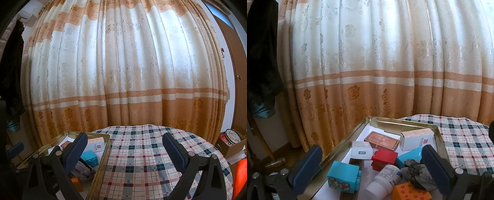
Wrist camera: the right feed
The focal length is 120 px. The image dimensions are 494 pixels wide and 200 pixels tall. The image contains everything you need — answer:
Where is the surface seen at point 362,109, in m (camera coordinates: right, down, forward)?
(-0.046, 0.052, 0.687)

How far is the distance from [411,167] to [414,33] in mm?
520

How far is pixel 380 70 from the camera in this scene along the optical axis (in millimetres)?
514

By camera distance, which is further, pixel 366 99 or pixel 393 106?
pixel 366 99

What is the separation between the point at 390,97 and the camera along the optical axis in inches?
23.55

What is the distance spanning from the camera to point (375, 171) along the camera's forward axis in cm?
18.9

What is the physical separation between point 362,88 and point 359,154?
493 mm

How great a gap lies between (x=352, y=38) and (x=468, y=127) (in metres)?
0.661

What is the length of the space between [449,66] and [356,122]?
1.852 feet

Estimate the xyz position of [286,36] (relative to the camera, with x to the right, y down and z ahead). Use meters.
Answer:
(-0.689, -0.554, 0.714)

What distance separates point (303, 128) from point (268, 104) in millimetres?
427

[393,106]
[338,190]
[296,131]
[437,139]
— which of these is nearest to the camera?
[338,190]

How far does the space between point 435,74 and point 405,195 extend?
0.469 m

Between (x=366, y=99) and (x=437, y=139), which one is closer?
(x=437, y=139)

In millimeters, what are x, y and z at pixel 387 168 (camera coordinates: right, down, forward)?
(26, 100, 155)

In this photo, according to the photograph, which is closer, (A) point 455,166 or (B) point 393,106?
(A) point 455,166

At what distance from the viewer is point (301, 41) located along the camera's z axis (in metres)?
0.696

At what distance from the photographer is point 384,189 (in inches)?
4.94

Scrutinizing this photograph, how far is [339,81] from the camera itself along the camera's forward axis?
63.0 cm

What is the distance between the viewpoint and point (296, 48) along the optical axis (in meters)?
0.708

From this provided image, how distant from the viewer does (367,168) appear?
196mm

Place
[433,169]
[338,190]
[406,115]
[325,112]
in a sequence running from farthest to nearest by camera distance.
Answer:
1. [325,112]
2. [406,115]
3. [338,190]
4. [433,169]

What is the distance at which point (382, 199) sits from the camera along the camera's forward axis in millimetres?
127
